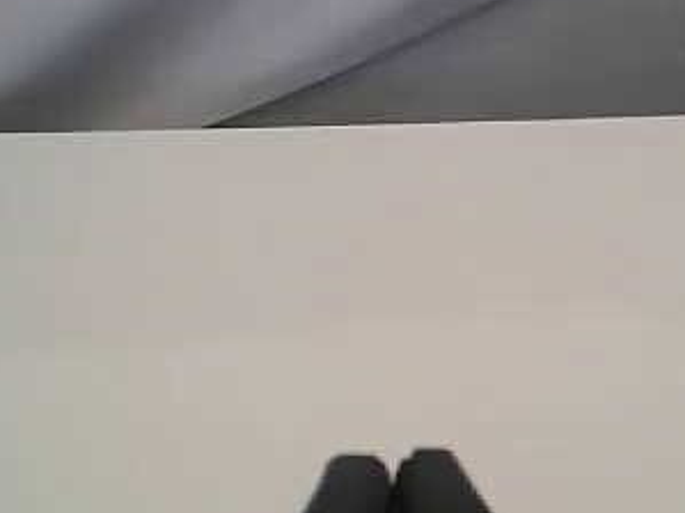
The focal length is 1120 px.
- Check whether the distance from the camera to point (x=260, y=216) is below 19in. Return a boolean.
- false
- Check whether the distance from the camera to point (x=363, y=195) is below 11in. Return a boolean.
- false
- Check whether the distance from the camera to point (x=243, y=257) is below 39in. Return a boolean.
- true
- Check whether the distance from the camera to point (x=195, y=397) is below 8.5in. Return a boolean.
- false
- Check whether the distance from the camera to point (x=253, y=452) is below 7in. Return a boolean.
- false
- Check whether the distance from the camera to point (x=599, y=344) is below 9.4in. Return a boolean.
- false
